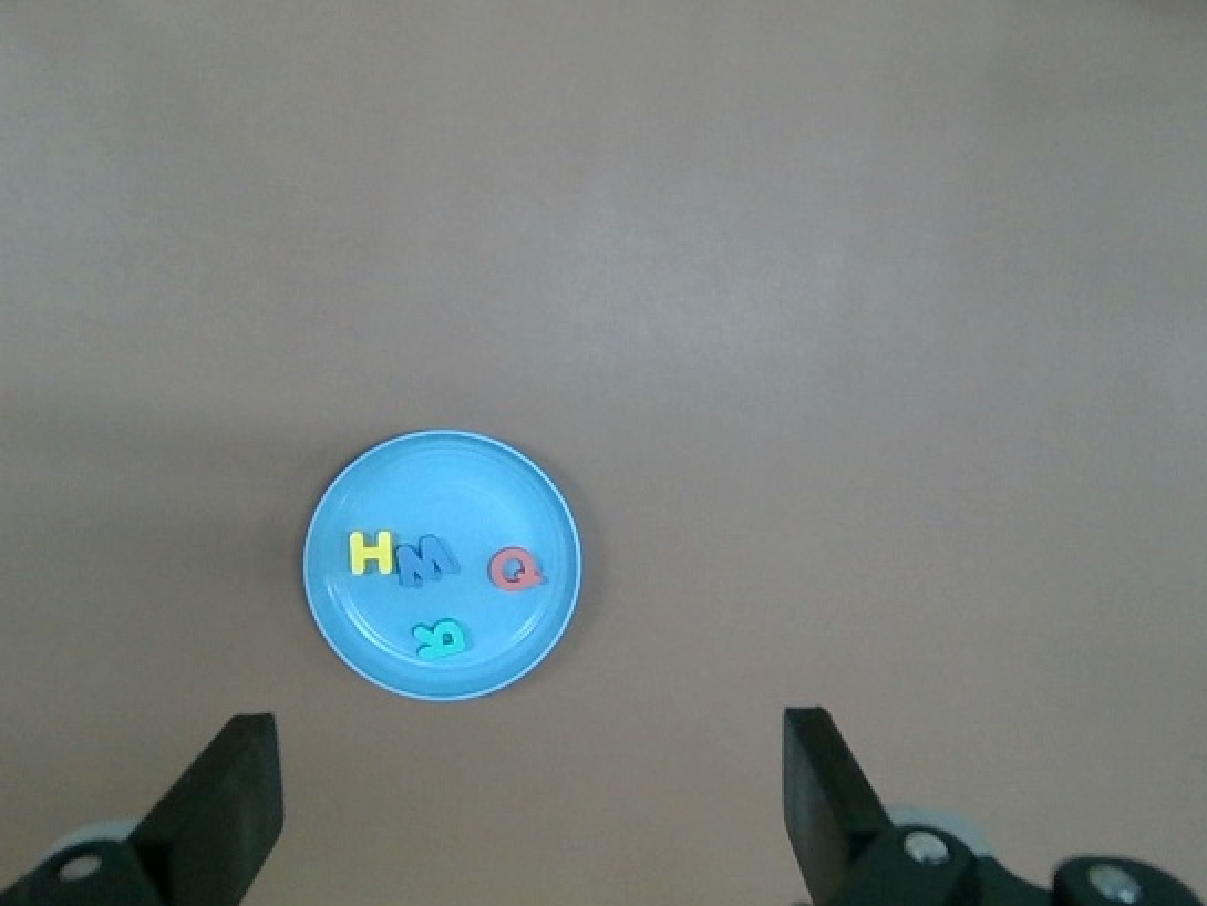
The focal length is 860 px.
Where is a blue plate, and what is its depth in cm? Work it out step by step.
Pixel: (444, 539)
Opposite edges: (304, 564), (579, 564)
Size in the image = 579 - 304 = 275 px
Real size ≈ 19.7 cm
Depth = focal length * real size / size in the image = 860 * 19.7 / 275 = 61.6 cm
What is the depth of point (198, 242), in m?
0.61
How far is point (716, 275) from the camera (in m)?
0.64
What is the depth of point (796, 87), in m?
0.63
